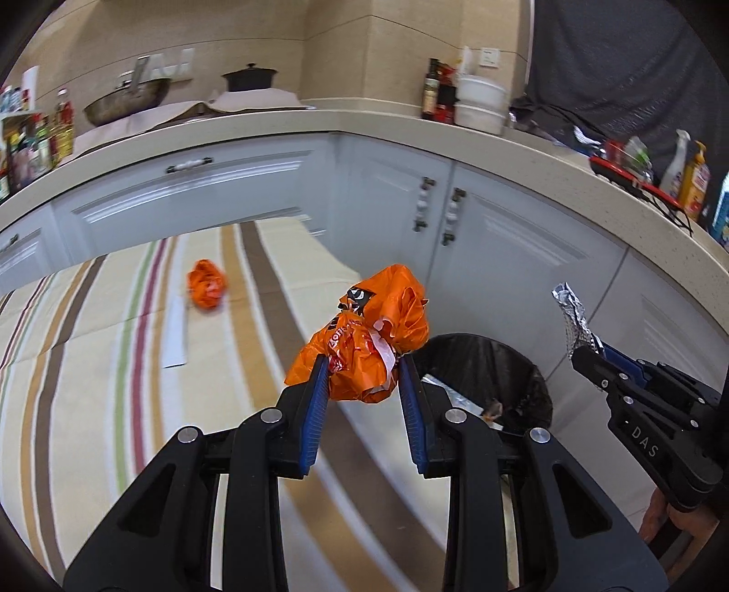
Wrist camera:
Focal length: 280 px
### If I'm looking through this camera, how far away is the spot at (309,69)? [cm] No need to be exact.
89 centimetres or so.

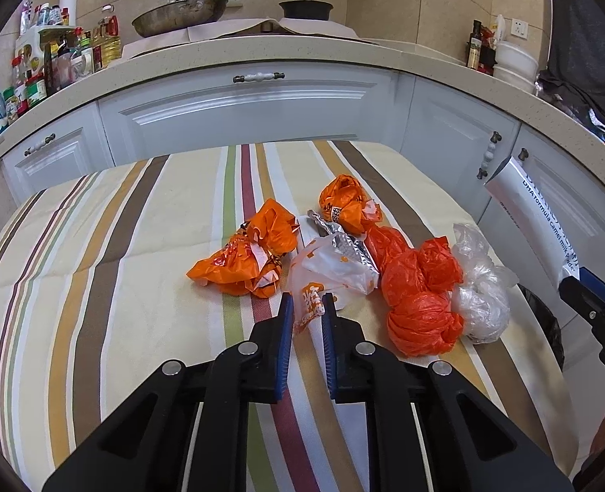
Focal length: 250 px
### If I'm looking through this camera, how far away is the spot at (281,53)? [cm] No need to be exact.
43 centimetres or so.

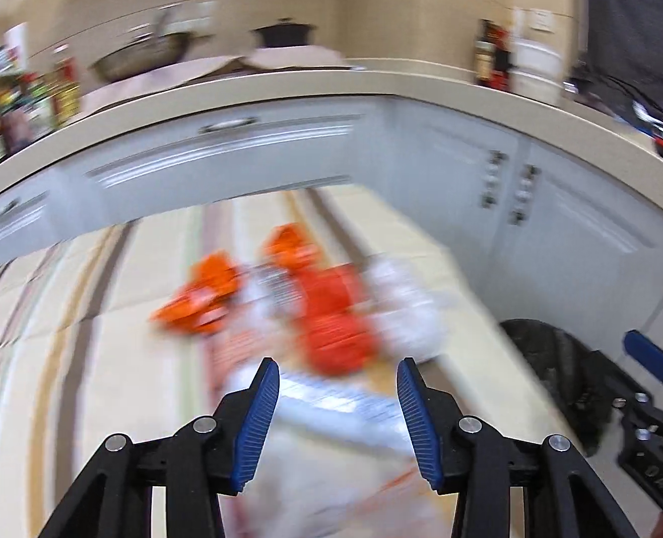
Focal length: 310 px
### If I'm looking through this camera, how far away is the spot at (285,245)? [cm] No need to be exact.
28 centimetres or so.

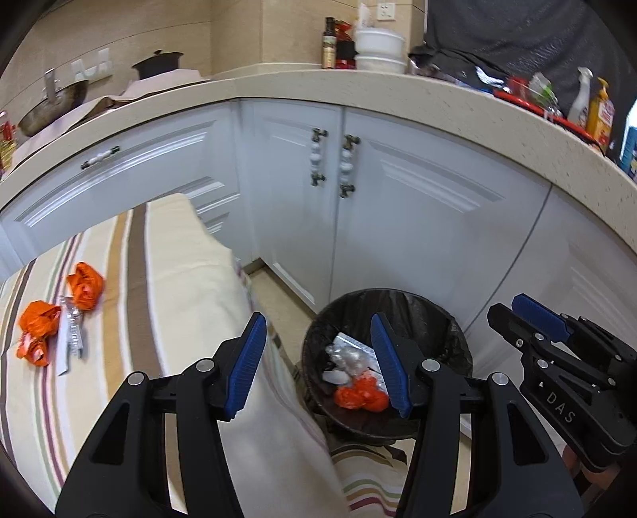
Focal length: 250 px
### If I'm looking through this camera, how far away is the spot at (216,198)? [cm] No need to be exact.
72 centimetres or so.

